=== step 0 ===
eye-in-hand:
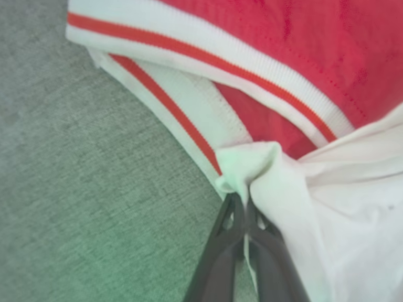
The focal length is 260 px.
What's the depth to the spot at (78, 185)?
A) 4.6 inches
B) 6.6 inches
A

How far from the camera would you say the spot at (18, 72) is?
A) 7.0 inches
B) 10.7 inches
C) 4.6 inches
C

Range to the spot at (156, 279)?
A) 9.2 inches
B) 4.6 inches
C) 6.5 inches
B

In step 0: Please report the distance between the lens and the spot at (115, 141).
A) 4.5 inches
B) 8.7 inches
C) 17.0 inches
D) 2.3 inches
A

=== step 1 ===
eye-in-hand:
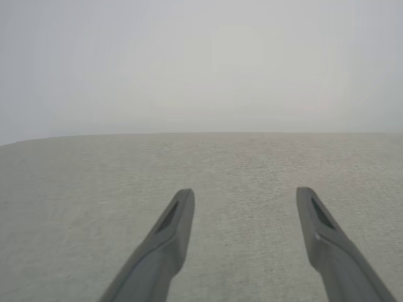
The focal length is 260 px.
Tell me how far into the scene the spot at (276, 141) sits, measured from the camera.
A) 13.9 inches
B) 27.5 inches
A

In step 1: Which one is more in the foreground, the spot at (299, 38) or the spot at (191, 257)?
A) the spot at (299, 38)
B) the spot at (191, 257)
B

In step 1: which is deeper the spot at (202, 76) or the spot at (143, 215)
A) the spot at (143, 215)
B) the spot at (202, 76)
B

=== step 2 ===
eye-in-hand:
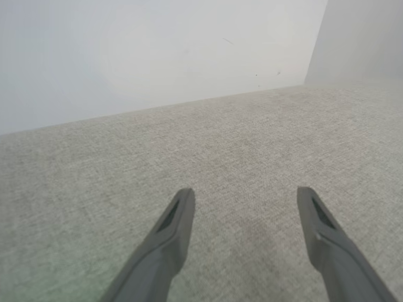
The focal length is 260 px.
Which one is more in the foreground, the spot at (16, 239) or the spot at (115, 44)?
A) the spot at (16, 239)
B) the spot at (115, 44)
A

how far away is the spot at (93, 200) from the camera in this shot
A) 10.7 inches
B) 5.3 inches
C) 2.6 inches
B

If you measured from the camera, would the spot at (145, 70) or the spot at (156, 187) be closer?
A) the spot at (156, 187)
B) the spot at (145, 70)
A

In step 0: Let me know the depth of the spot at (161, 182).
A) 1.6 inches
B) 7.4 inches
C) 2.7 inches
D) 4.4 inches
D

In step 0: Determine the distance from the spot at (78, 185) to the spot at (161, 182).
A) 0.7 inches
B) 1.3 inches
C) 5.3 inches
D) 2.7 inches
B

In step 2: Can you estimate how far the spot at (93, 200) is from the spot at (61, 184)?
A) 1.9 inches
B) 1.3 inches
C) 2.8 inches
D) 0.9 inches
D

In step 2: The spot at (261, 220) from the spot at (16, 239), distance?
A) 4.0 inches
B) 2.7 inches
A

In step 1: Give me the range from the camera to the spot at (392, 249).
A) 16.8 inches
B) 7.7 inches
B

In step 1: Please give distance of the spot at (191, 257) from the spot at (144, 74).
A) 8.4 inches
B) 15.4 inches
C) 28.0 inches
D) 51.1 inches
B

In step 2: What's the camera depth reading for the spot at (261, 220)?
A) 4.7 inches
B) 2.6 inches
A

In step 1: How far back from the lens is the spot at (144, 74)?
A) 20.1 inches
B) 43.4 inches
A

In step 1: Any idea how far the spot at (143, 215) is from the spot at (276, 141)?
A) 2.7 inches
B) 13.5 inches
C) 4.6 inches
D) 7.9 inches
D

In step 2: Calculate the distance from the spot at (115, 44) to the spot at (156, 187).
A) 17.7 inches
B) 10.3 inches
B

